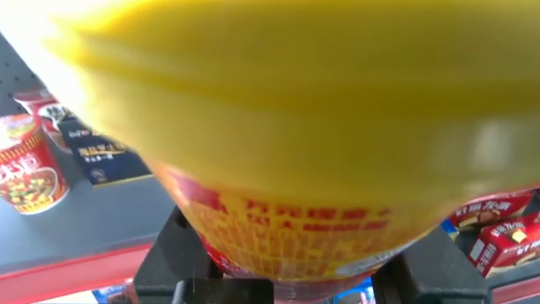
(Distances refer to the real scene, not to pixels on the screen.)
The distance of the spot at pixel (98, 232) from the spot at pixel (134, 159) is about 10.0 cm.
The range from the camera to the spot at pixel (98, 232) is 33.8 cm.
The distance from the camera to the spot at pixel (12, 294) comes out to 31.0 cm.
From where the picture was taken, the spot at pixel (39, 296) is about 31.6 cm away.
